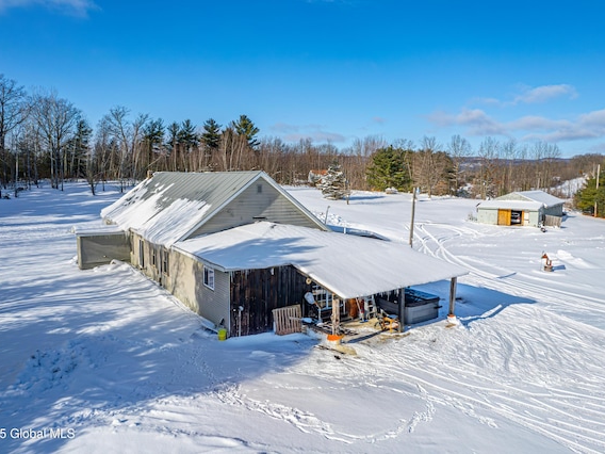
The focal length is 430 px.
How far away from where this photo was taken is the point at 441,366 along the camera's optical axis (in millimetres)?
11664

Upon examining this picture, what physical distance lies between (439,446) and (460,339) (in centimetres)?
647

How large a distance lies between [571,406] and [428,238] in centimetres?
2673

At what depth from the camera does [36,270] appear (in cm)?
2053

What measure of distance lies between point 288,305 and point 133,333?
470 cm

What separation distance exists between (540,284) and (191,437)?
2031 cm

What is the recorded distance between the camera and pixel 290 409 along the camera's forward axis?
8731 mm

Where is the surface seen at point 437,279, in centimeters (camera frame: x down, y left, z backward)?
(173, -441, -1410)

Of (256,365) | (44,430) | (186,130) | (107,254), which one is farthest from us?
(186,130)

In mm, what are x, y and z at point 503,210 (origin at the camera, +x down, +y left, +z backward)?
(-1716, -20870, -44662)

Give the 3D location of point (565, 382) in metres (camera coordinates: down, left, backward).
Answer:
(3.99, -6.77, -11.05)

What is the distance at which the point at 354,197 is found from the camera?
61.5 m

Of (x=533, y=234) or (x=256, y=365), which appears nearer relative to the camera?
(x=256, y=365)

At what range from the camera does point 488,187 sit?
3083 inches

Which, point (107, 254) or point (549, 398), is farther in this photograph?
point (107, 254)

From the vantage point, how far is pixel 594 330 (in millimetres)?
15106

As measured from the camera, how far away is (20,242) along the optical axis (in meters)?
27.9

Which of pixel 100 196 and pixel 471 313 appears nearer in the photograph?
pixel 471 313

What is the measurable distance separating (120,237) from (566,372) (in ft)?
66.7

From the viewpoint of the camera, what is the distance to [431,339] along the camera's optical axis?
13.6 m

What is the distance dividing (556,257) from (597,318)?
1285 centimetres

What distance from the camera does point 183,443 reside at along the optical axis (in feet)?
23.3

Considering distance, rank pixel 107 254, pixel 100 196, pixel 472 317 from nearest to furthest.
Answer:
1. pixel 472 317
2. pixel 107 254
3. pixel 100 196
